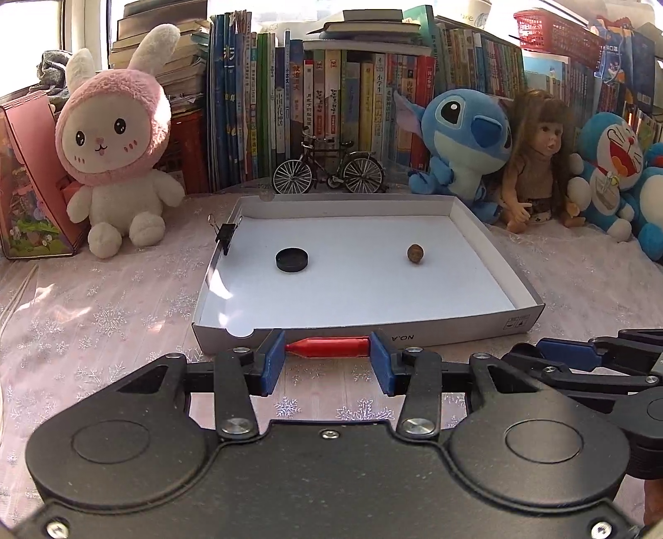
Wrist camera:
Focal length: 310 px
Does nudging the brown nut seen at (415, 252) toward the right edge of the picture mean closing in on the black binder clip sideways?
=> no
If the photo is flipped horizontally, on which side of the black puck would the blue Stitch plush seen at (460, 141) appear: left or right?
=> left
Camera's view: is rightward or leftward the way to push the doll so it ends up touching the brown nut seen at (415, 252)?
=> leftward
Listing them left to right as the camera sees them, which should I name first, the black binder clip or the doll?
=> the black binder clip
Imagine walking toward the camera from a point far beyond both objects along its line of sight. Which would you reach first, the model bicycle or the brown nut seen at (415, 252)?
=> the model bicycle
